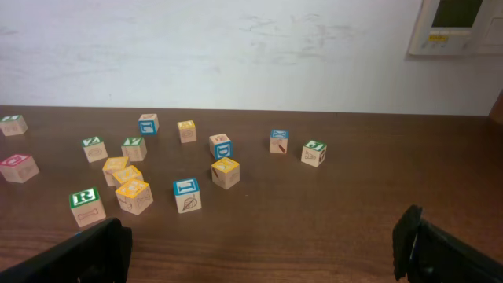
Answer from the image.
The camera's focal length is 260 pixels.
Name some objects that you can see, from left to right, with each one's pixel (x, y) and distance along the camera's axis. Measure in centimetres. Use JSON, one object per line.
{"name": "wooden alphabet block", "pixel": [20, 168], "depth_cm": 37.5}
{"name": "wooden alphabet block", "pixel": [86, 206], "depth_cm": 30.3}
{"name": "wooden alphabet block", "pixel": [94, 148], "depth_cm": 42.7}
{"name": "wooden alphabet block", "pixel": [111, 165], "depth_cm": 36.9}
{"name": "wooden alphabet block", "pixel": [121, 177], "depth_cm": 34.7}
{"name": "wooden alphabet block", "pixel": [134, 196], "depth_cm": 31.6}
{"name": "wooden alphabet block", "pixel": [134, 148], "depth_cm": 42.2}
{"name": "wooden alphabet block", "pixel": [148, 123], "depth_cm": 50.6}
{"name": "wooden alphabet block", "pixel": [186, 191], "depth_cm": 32.3}
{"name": "wooden alphabet block", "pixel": [187, 129], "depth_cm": 48.1}
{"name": "wooden alphabet block", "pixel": [221, 146], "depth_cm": 42.8}
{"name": "wooden alphabet block", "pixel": [225, 171], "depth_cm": 35.9}
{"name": "wooden alphabet block", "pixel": [278, 144], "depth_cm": 45.2}
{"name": "wooden alphabet block", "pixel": [313, 152], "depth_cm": 42.0}

